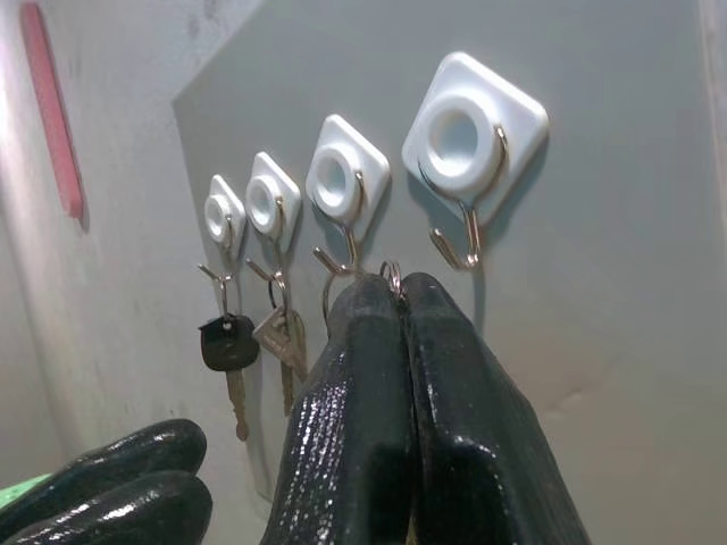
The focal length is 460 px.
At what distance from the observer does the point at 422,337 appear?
0.071m

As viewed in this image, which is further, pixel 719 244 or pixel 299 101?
pixel 299 101

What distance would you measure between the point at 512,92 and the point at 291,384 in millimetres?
176

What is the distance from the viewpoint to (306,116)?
0.198 meters

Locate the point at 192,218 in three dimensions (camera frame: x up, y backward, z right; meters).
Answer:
(0.037, -0.320, -0.120)

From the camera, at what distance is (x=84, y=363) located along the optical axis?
2.764 feet

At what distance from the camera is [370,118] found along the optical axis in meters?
0.170

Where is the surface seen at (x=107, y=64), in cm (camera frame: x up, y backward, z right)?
(18.4, -40.3, -22.8)

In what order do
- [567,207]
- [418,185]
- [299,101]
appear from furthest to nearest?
[299,101]
[418,185]
[567,207]

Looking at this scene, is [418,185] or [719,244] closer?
[719,244]

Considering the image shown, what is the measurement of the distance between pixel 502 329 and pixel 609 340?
0.100ft

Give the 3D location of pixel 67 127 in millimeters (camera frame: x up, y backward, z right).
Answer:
(184, -580, -379)

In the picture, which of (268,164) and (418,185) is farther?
(268,164)

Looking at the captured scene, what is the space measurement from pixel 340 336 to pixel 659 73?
0.308 ft

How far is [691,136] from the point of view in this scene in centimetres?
10.0

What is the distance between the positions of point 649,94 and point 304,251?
5.88 inches

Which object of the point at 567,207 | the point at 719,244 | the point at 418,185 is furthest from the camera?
the point at 418,185

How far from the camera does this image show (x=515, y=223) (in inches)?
5.31

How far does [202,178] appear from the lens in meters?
0.291

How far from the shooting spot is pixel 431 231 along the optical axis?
0.512 feet

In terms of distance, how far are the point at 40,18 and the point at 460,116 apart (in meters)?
0.648

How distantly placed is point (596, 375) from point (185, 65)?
0.285 meters

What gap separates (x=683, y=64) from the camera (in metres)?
0.098
